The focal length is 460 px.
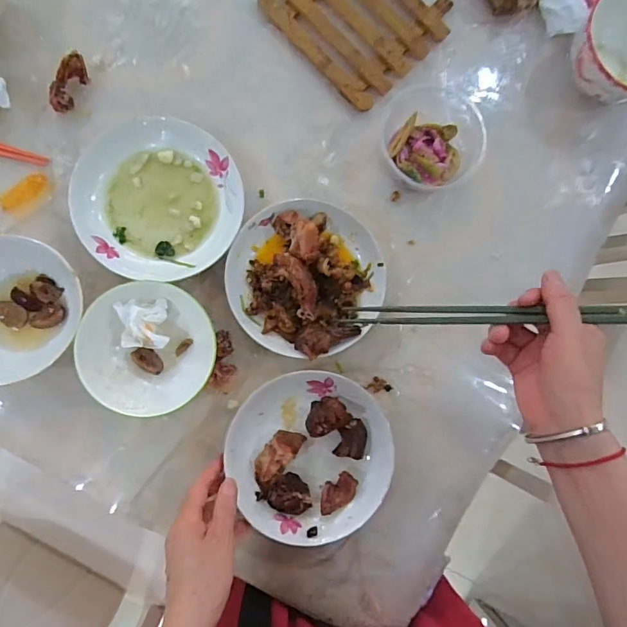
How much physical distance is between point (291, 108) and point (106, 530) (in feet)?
2.384

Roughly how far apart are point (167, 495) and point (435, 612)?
1.138ft

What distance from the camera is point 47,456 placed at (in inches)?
18.88

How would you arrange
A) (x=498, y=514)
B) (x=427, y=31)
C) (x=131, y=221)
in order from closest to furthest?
(x=131, y=221) → (x=427, y=31) → (x=498, y=514)

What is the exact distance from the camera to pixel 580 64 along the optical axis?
52.3 centimetres

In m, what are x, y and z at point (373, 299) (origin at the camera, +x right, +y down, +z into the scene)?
(0.065, -0.016, 0.495)

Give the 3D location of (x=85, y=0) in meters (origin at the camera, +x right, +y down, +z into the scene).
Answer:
(-0.249, -0.341, 0.503)

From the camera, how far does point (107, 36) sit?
1.643ft

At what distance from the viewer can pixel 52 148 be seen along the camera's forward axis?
0.488m

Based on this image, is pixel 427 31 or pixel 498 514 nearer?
pixel 427 31

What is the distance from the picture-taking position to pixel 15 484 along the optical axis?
2.439 feet

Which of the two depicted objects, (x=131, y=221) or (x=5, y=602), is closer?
(x=131, y=221)

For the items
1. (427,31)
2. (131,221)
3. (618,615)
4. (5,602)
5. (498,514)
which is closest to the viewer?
(618,615)

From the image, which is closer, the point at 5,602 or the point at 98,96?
the point at 98,96

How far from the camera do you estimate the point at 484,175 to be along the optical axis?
54.6 cm

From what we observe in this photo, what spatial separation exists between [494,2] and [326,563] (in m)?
0.662

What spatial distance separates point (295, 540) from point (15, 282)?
0.381 metres

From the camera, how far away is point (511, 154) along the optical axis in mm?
552

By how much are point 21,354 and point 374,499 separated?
38.3 cm

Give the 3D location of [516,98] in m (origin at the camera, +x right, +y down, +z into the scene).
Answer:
(0.244, -0.259, 0.556)

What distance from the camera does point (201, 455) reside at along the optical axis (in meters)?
0.488

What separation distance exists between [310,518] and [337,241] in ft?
0.970

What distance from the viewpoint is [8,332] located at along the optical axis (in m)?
0.450
